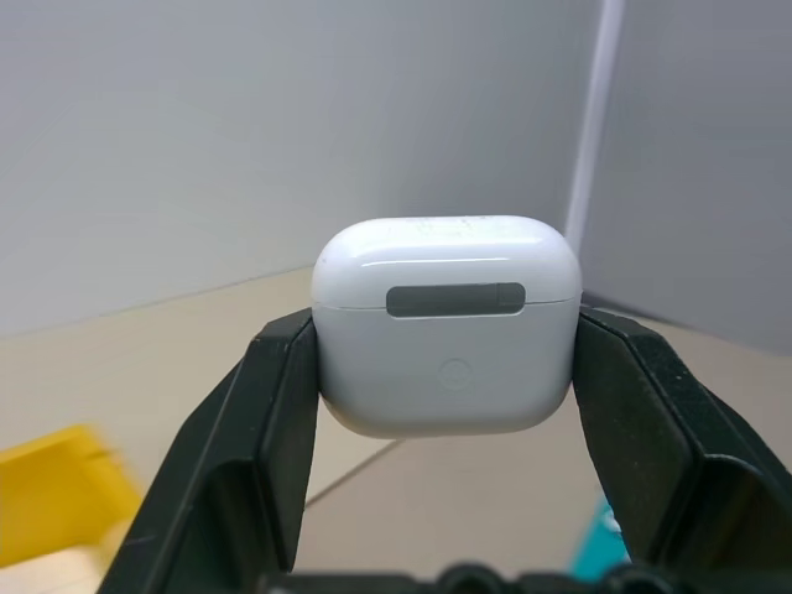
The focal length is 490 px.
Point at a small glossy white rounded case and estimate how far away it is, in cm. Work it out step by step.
Pixel: (446, 324)
Edge pixels: (317, 330), (577, 322)
Span in the image = √((577 - 317)² + (330 - 322)²) = 260 px
Physical span ≈ 4.7 cm
Distance from the camera = focal length · physical span / span in the image = 490 · 4.7 / 260 = 8.9 cm
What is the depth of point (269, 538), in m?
0.065
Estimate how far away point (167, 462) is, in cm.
6.1
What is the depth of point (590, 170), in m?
1.107
